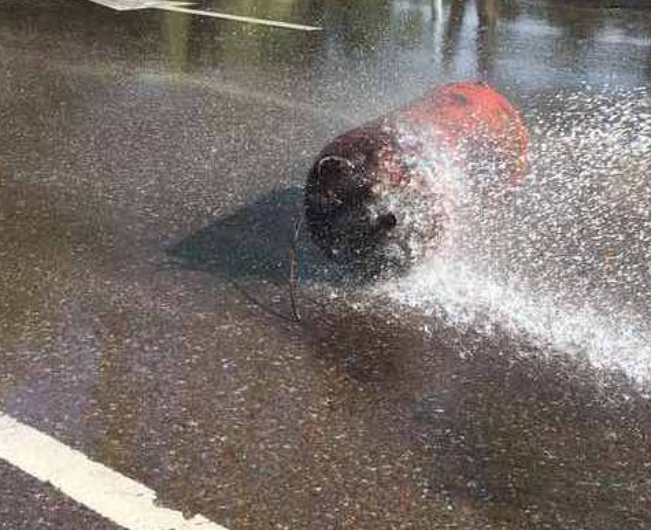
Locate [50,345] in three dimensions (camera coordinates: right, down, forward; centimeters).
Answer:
(-87, 25, 399)

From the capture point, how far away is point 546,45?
28.9 feet

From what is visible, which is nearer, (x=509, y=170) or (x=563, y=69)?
(x=509, y=170)

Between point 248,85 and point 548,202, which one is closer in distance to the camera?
point 548,202

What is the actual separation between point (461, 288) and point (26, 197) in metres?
2.10

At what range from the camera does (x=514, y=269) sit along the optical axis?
4.62 metres

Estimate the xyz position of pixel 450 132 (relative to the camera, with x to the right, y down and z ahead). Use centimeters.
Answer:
(48, -51, 478)

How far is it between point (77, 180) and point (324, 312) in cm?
195

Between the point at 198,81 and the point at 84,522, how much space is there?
5037 millimetres

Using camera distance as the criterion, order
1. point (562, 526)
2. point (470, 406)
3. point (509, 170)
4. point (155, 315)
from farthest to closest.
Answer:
1. point (509, 170)
2. point (155, 315)
3. point (470, 406)
4. point (562, 526)

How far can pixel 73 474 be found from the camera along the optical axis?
3.20 metres

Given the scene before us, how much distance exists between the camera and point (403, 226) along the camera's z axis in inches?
175

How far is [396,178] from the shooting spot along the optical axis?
4436mm

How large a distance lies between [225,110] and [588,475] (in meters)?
4.21

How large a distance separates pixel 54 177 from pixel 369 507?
3211 millimetres

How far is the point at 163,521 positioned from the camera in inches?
118

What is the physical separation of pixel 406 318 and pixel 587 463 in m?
1.08

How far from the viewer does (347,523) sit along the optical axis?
299 centimetres

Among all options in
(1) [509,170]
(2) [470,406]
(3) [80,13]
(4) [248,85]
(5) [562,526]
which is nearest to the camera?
(5) [562,526]

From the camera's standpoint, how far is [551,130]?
21.1 ft

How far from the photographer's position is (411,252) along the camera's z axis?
4.51 metres

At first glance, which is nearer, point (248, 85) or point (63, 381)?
point (63, 381)

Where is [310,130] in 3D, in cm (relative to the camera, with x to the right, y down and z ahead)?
(-8, -70, 651)
